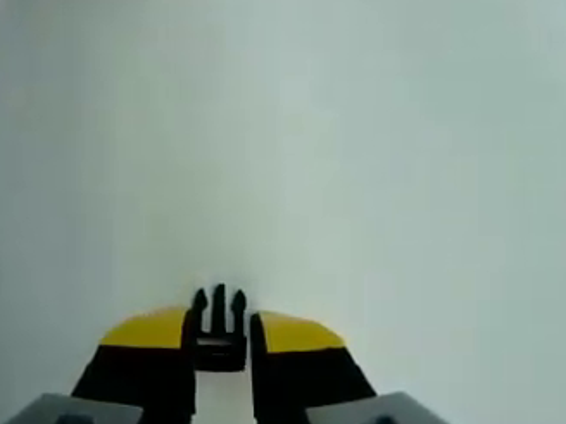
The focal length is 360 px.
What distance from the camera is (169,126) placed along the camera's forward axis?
0.159 metres

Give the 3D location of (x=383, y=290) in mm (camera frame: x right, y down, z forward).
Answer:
(45, 36, 156)

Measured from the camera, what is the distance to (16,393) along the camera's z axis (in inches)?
4.13

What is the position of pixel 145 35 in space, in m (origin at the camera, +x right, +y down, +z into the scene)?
(-0.075, -0.097, 0.173)

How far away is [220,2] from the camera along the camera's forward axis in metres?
0.193

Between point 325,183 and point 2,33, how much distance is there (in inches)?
8.33

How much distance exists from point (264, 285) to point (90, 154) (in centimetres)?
9.6

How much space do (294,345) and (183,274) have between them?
0.063 m

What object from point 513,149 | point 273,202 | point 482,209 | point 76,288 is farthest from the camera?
point 513,149

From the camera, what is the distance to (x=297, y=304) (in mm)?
146

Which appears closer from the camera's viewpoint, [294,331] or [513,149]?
[294,331]

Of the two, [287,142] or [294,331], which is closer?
[294,331]

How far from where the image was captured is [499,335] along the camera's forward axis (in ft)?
0.530

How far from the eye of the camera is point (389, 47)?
210mm

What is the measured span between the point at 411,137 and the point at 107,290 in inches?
6.56

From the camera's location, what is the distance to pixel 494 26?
258mm

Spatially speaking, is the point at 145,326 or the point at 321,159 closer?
the point at 145,326

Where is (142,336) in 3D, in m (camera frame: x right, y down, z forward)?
(-0.036, 0.035, 0.088)

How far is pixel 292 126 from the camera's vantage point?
0.568ft

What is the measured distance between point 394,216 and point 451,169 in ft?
0.165

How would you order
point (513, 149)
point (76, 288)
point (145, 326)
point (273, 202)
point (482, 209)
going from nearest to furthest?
point (145, 326)
point (76, 288)
point (273, 202)
point (482, 209)
point (513, 149)

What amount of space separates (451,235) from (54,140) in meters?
0.200

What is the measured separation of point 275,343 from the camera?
0.310 ft
